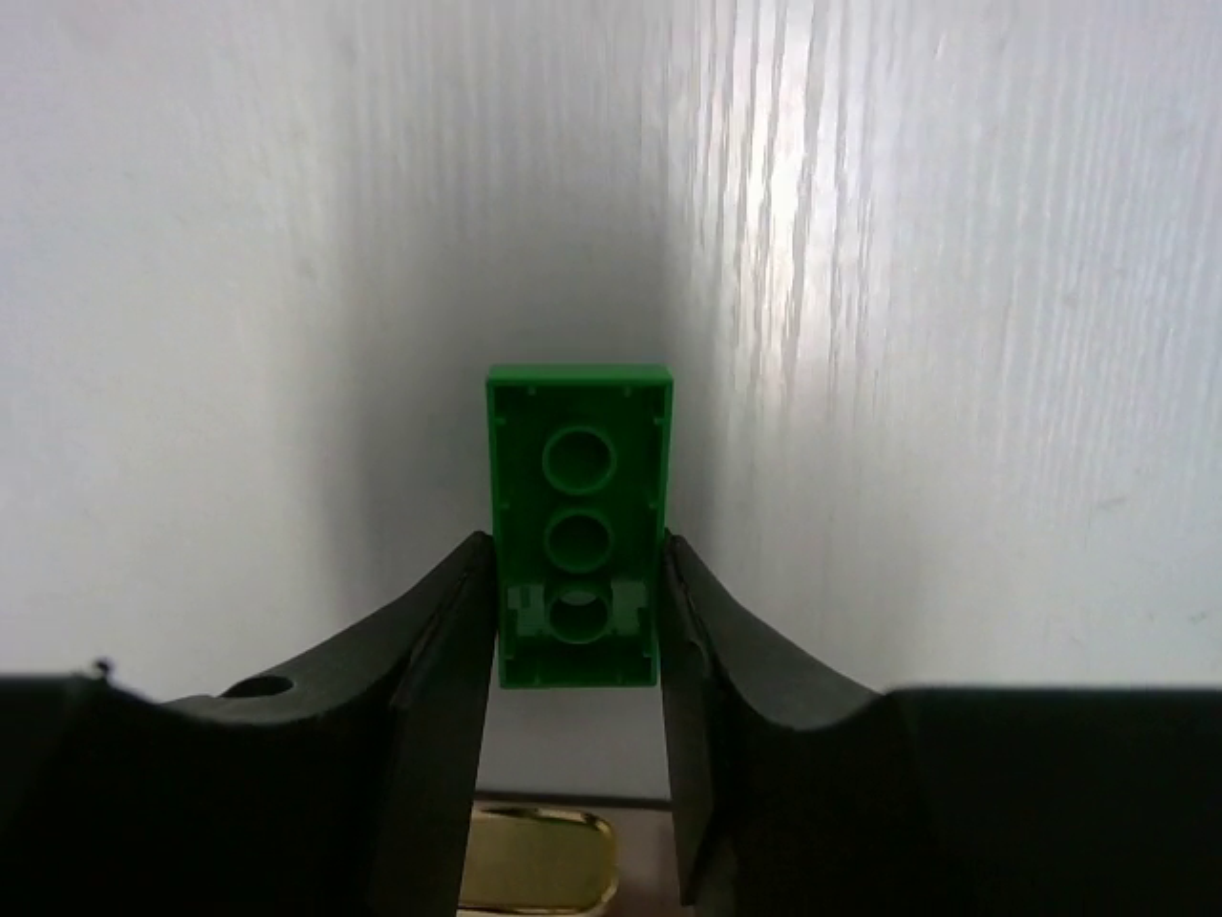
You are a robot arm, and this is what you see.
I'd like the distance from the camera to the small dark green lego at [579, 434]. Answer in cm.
13.2

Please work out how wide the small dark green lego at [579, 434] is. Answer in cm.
3.0

